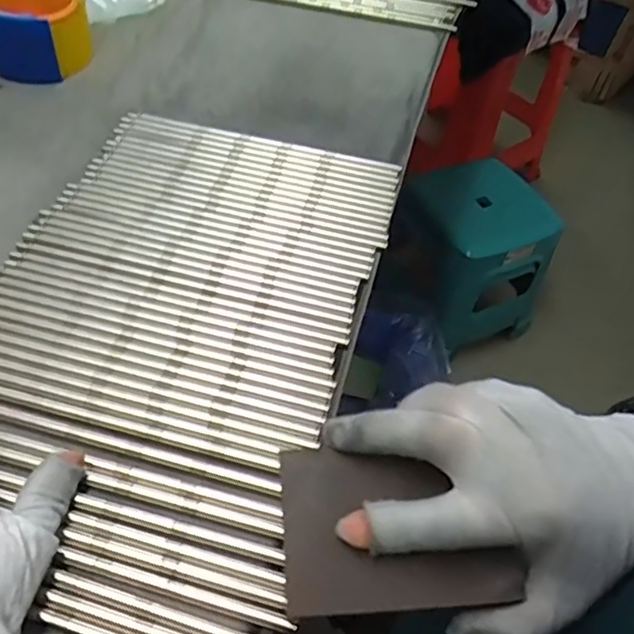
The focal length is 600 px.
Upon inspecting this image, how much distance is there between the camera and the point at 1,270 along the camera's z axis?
0.371 m

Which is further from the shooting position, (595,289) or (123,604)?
(595,289)

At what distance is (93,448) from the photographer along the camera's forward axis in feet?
0.982

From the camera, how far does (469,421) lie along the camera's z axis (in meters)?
0.246

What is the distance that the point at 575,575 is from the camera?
0.790 feet

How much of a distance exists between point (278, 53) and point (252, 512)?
455 millimetres

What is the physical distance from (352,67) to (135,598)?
0.487 meters

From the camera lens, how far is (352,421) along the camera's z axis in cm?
26.2

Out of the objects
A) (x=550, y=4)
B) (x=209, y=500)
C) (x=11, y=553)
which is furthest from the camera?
(x=550, y=4)

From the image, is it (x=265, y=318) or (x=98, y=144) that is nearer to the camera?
(x=265, y=318)

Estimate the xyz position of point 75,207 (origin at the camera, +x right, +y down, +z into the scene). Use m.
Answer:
(-0.172, -0.078, 0.414)

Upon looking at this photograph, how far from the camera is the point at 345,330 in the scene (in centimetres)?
36.3

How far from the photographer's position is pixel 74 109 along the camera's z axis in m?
0.487

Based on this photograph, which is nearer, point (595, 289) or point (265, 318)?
point (265, 318)

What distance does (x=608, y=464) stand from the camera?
255mm

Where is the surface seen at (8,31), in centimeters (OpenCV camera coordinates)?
(-26.0, -24.0, 48.8)

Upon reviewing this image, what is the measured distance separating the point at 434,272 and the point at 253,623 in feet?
3.086

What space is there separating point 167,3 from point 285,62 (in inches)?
6.25

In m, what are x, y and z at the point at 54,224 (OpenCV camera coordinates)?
(-0.181, -0.063, 0.400)

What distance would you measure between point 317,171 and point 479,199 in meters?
0.795

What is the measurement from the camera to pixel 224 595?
0.864 feet

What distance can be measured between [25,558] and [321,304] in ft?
0.701

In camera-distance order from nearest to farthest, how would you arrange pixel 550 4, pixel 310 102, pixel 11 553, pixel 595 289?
pixel 11 553
pixel 310 102
pixel 550 4
pixel 595 289
